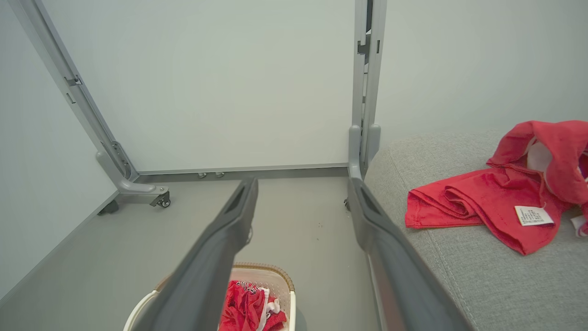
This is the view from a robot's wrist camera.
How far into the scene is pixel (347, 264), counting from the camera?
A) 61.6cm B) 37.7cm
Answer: A) 61.6cm
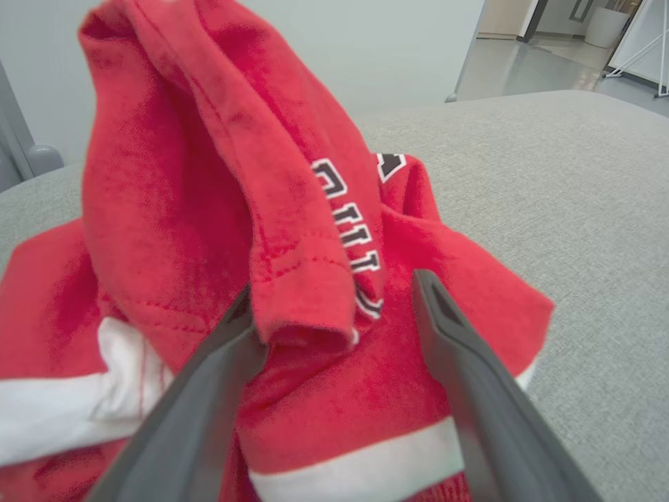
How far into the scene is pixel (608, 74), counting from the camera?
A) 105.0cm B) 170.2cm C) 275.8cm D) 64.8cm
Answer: C) 275.8cm
